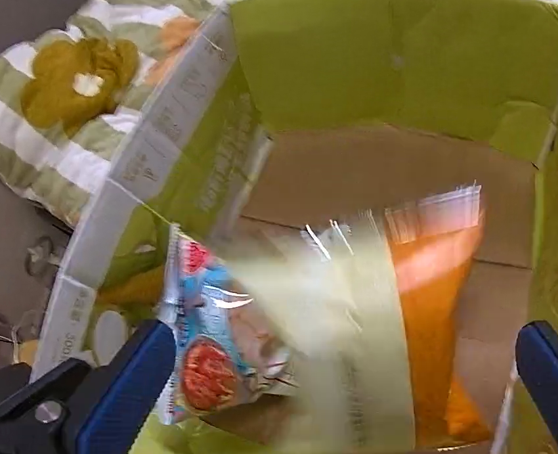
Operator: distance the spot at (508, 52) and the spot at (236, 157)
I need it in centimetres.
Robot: They're about 21.5 cm apart.
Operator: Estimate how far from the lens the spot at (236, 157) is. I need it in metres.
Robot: Somewhere near 0.314 m.
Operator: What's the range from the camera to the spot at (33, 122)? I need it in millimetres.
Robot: Roughly 730 mm from the viewpoint.
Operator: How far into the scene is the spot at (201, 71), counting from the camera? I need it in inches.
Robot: Roughly 10.4 in from the viewpoint.
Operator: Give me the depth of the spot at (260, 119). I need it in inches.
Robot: About 13.1 in from the camera.
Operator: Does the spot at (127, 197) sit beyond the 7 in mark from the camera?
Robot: yes
